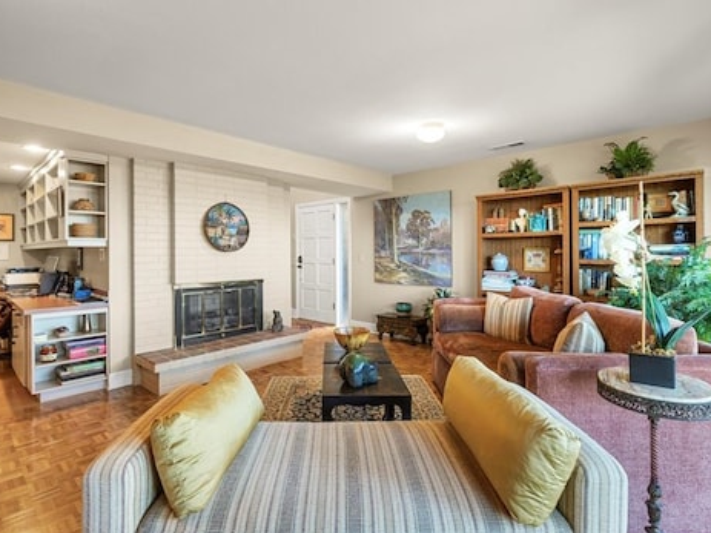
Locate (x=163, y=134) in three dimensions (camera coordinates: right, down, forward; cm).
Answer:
(-161, -111, 307)

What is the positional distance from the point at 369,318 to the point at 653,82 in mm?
4299

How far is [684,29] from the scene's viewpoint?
1.89 meters

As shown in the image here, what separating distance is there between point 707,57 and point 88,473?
11.4 feet

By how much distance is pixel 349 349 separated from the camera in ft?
8.76

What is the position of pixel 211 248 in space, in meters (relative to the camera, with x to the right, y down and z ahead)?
(-1.53, -0.20, 3.92)

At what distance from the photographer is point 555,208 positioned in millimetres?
4027

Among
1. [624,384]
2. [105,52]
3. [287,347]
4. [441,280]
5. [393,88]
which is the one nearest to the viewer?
[624,384]

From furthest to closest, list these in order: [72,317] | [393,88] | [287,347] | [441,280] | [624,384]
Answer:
[441,280] > [287,347] > [72,317] > [393,88] > [624,384]

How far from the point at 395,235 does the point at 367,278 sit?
834 mm

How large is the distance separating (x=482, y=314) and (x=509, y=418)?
2.51 metres

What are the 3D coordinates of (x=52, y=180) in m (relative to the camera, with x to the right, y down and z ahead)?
(-2.99, -0.85, 3.60)

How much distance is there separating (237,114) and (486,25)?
196 centimetres

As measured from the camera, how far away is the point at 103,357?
3.36m

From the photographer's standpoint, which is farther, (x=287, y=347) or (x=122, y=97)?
(x=287, y=347)

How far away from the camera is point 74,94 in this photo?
2516 mm

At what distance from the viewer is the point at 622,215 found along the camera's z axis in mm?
1498

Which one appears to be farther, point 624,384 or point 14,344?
point 14,344

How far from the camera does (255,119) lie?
307 cm

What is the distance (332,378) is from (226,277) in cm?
219

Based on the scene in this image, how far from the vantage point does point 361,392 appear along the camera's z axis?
218 centimetres

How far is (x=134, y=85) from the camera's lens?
239 centimetres

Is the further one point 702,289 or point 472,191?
point 472,191
